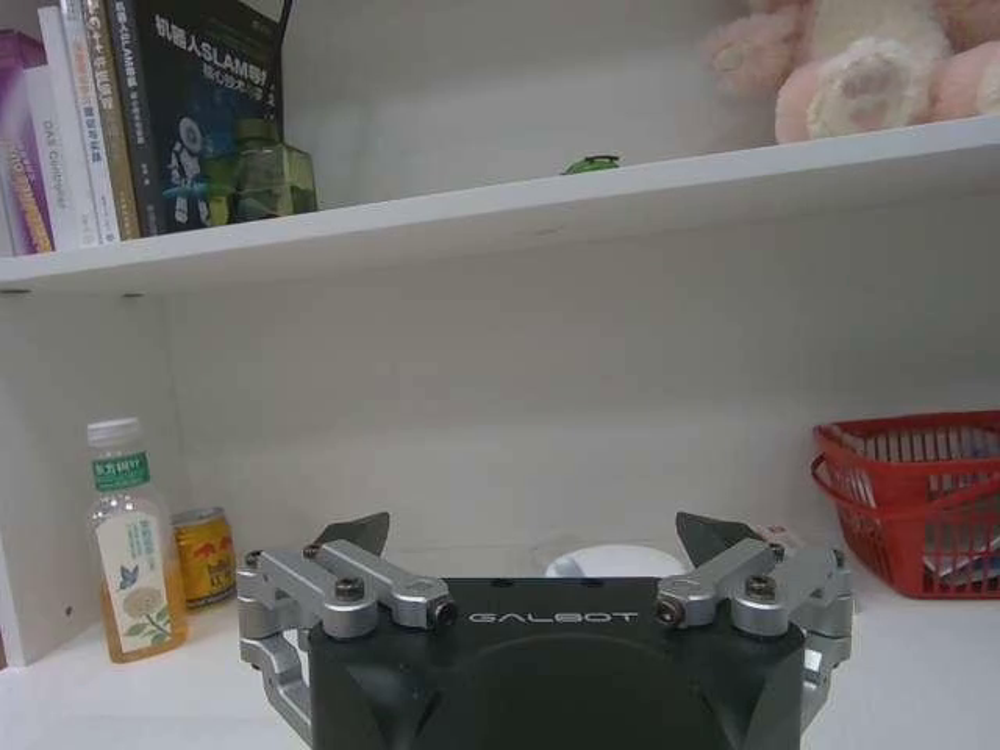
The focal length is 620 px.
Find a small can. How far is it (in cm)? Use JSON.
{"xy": [203, 532], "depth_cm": 60.1}
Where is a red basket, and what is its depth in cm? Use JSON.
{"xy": [911, 483], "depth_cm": 45.5}
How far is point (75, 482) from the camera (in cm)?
59.7
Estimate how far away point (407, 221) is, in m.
0.430
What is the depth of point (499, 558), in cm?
66.5
